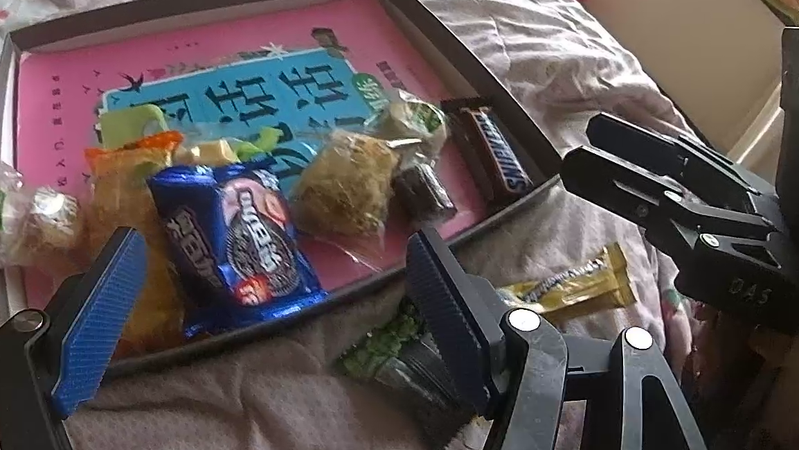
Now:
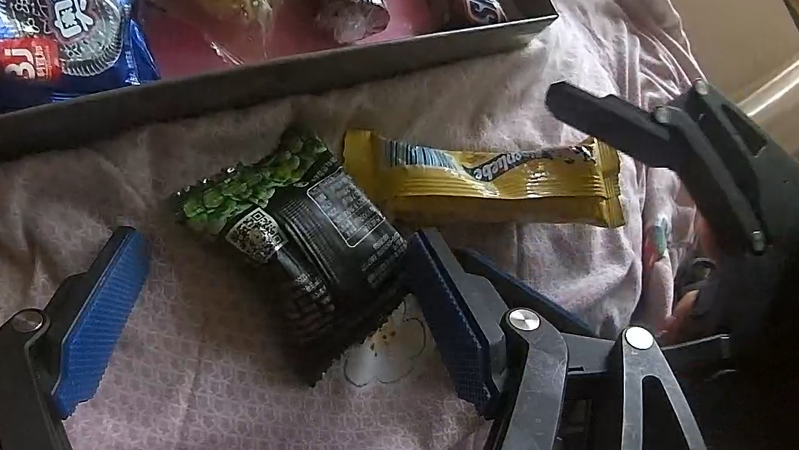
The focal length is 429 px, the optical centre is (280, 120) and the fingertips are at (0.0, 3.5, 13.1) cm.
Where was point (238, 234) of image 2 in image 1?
[383, 374]
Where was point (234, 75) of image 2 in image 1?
[377, 281]
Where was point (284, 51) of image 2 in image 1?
[396, 253]
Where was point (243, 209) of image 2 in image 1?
[383, 359]
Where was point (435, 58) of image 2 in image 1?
[487, 228]
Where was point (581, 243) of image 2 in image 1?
[607, 322]
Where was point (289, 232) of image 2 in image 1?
[414, 368]
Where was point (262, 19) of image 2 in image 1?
[379, 233]
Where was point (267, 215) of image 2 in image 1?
[398, 360]
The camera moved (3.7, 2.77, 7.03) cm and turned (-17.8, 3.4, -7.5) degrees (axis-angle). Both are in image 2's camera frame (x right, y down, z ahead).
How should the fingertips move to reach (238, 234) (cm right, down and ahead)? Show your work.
Same point in image 1: (383, 374)
Lens distortion: too large to triangulate
Depth by eye: about 11.3 cm
Right of the camera = (x - centre x) * depth / focal length = (238 - 280) * 11.3 / 429 = -1.1 cm
Down from the camera = (y - centre y) * depth / focal length = (234 - 120) * 11.3 / 429 = 3.0 cm
Offset = (right, down, depth) - fingertips = (-1.1, 3.0, 11.3) - (0.0, 3.5, 13.1) = (-1.1, -0.5, -1.8) cm
Between the fingers? yes
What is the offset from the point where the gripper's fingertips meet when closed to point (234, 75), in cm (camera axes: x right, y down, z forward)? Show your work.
Same point in image 1: (377, 281)
Lens distortion: too large to triangulate
Depth by eye: about 11.1 cm
Right of the camera = (x - centre x) * depth / focal length = (234 - 280) * 11.1 / 429 = -1.2 cm
Down from the camera = (y - centre y) * depth / focal length = (75 - 120) * 11.1 / 429 = -1.2 cm
Offset = (right, down, depth) - fingertips = (-1.2, -1.2, 11.1) - (0.0, 3.5, 13.1) = (-1.2, -4.7, -2.0) cm
Between the fingers? no
